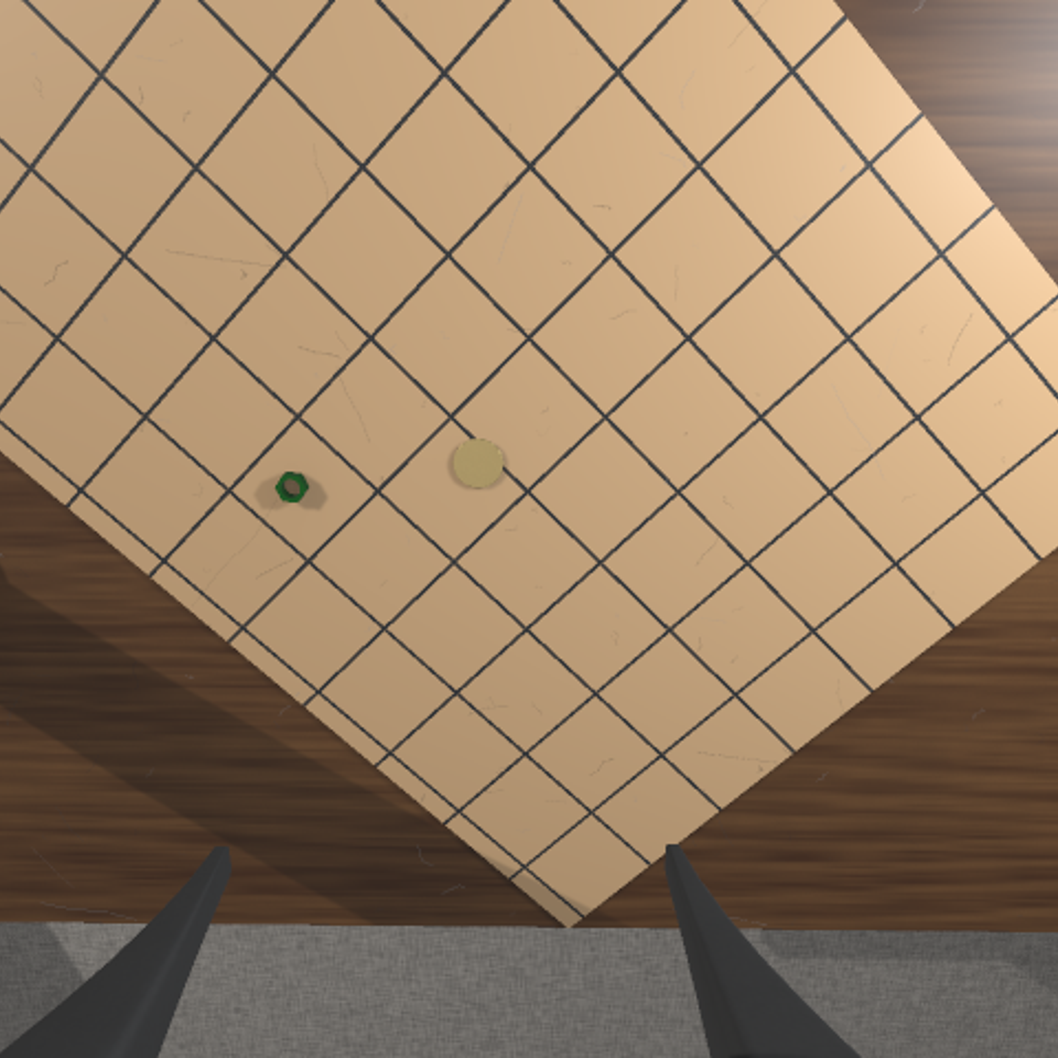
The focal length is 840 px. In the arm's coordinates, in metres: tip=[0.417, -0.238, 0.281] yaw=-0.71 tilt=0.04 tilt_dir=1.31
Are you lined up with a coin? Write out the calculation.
Coin: pixel (479, 463)
Where the gripper would land: (490, 485)
Offset right in the image ≈ -0.005 m
Offset up in the image ≈ 0.012 m
Image right, in the arm's axes = (cos(yaw), sin(yaw)) = (cos(-0.71), sin(-0.71)) = (0.758, -0.652)
Image up, in the arm's axes = (-sin(yaw), cos(yaw)) = (0.652, 0.758)
Move = offset right × image right + offset up × image up = -0.005 × (0.758, -0.652) + 0.012 × (0.652, 0.758) = (0.004, 0.012) m
New position = tip + move = (0.417, -0.238) + (0.004, 0.012) = (0.421, -0.226) m
Distance to move = √(0.004² + 0.012²) = 0.013 m
Lined up (within 0.02 m)? 0.013 < 0.02, so yes
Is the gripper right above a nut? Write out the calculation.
Nut: pixel (283, 490)
Where the gripper would land: (490, 485)
Offset right in the image ≈ -0.097 m
Offset up in the image ≈ 0.000 m
Image right, in the arm's axes = (cos(yaw), sin(yaw)) = (cos(-0.71), sin(-0.71)) = (0.758, -0.652)
Image up, in the arm's axes = (-sin(yaw), cos(yaw)) = (0.652, 0.758)
Move = offset right × image right + offset up × image up = -0.097 × (0.758, -0.652) + 0.000 × (0.652, 0.758) = (-0.074, 0.063) m
New position = tip + move = (0.417, -0.238) + (-0.074, 0.063) = (0.343, -0.175) m
Distance to move = √((-0.074)² + 0.063²) = 0.097 m
Lined up (within 0.02 m)? 0.097 ≥ 0.02, so no
